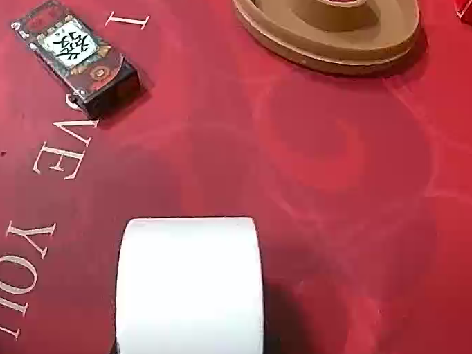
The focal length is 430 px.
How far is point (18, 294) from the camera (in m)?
0.13
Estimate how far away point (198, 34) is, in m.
0.16
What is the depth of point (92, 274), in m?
0.14
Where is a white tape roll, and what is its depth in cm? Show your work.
Pixel: (190, 276)
Edge pixels: (115, 313), (262, 313)
Size in pixels = 262 - 115 = 147 px
Real size: about 3.0 cm
Distance from the camera = focal length * real size / size in pixels = 430 * 3.0 / 147 = 8.8 cm
